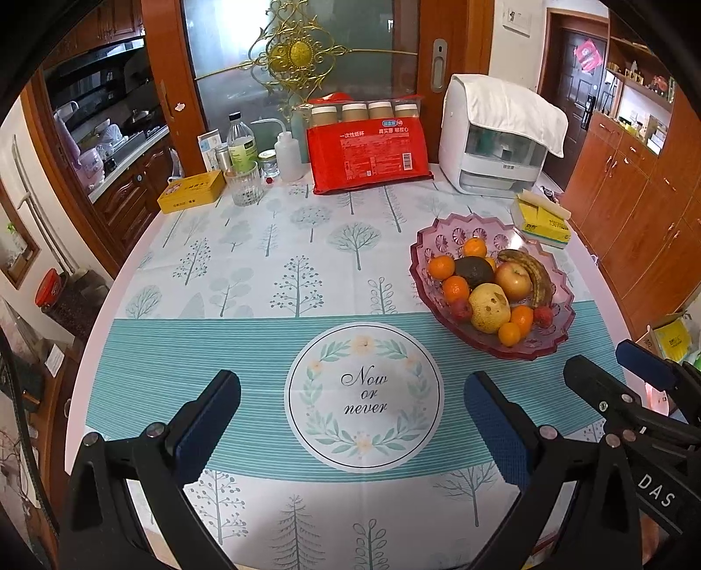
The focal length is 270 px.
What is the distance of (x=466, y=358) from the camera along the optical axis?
0.346 meters

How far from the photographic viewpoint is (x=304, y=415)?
30.9 cm

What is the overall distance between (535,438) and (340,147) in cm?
58.4

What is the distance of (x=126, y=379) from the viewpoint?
0.325 m

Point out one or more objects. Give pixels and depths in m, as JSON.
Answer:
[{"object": "counter", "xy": [132, 307], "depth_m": 0.413}]

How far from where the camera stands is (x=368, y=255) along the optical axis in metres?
0.467

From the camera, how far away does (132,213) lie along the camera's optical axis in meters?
1.136

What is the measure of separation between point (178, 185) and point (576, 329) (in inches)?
39.20

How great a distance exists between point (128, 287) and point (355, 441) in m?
0.551

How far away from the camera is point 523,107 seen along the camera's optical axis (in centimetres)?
37.9

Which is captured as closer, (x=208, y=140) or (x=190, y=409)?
(x=190, y=409)

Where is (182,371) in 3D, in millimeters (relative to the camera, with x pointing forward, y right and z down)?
(341, -252, 112)

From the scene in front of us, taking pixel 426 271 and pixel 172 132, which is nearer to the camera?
pixel 426 271

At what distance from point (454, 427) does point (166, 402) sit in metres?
0.403

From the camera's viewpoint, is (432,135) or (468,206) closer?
(468,206)

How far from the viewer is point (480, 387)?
93 millimetres

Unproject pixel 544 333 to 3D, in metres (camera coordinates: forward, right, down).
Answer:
(0.312, 0.282, 0.051)

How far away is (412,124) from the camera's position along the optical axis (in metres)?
0.519
